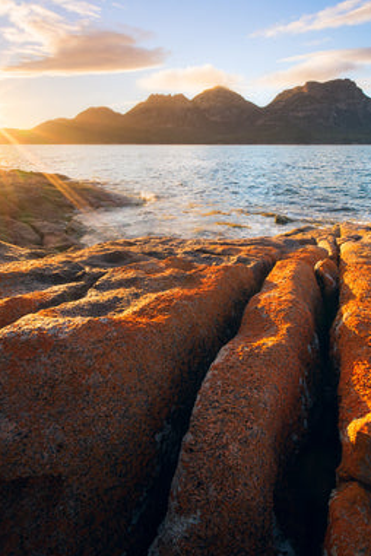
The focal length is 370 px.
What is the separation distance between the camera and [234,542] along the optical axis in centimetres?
308

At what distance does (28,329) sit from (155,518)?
7.05ft

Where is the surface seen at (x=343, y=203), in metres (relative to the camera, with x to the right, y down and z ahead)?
(10.75, -5.26, 24.89)

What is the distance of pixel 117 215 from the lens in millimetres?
20876

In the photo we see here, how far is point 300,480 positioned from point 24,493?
238 cm

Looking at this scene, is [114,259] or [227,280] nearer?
[227,280]

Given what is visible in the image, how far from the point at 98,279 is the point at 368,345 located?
4170 millimetres

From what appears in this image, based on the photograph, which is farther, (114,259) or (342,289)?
(114,259)

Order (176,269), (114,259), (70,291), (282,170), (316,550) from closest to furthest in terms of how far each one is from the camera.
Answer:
(316,550) → (70,291) → (176,269) → (114,259) → (282,170)

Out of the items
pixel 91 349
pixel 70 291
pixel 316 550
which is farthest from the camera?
pixel 70 291

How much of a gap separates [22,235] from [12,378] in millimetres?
11743

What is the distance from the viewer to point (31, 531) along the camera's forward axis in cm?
329

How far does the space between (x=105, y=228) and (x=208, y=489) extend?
50.2ft

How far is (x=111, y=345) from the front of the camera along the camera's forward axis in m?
4.05

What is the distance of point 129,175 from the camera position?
149ft

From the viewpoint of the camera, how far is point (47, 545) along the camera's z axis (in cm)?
327

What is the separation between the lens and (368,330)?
191 inches

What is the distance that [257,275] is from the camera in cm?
684

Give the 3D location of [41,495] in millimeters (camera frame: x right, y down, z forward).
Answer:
(-1203, 1758, 3325)

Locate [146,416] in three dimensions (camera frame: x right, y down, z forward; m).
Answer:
(-0.38, 1.29, 3.79)

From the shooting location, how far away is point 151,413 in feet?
12.6

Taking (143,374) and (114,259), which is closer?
(143,374)

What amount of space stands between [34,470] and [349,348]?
3.60 meters
